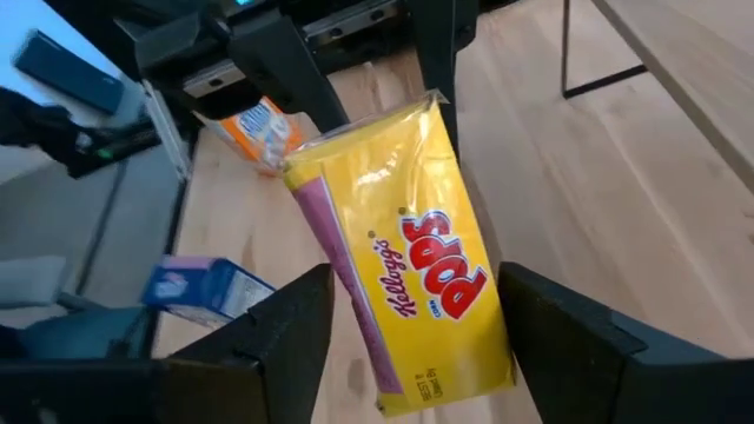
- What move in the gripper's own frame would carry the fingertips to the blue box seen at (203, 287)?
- Left 152mm, down 103mm, forward 159mm
